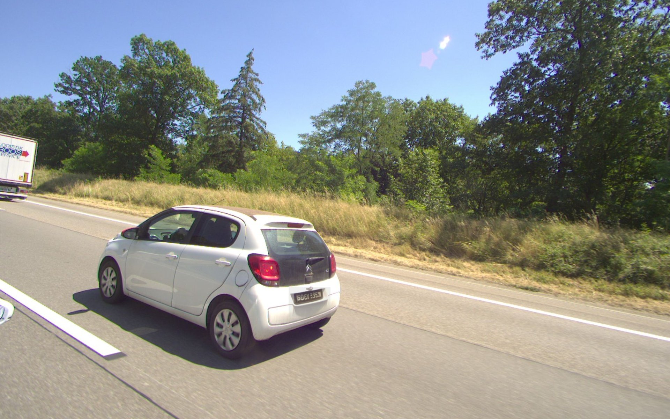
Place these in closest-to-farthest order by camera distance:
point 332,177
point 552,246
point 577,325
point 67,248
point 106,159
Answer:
point 577,325
point 67,248
point 552,246
point 332,177
point 106,159

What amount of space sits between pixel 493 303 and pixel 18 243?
11550mm

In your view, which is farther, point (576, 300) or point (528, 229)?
point (528, 229)

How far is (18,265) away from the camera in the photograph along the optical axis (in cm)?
610

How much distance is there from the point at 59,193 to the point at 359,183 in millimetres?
32162

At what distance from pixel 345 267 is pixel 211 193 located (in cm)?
2451

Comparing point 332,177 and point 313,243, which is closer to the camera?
point 313,243

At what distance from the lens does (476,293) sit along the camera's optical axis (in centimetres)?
967

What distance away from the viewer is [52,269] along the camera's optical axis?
20.3ft

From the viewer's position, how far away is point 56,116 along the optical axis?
183 ft

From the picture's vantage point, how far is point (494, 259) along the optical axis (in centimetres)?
1370

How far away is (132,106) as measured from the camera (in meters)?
40.6

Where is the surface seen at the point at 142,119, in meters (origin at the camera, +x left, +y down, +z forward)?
(21.79, -10.76, 38.68)

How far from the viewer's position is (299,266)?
307 centimetres

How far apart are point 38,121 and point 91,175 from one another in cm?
2224

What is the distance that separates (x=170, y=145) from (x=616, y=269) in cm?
4085

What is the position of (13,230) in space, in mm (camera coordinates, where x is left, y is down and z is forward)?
(9736, 328, 10388)

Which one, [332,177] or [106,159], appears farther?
[106,159]

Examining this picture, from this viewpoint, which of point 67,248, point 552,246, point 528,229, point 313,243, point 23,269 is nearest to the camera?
point 313,243

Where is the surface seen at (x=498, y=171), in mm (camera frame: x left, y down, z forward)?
(-12040, -3412, 25639)

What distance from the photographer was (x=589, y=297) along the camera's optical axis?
10665 mm

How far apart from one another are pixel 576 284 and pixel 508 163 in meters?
11.7

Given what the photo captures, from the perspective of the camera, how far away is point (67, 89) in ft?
169
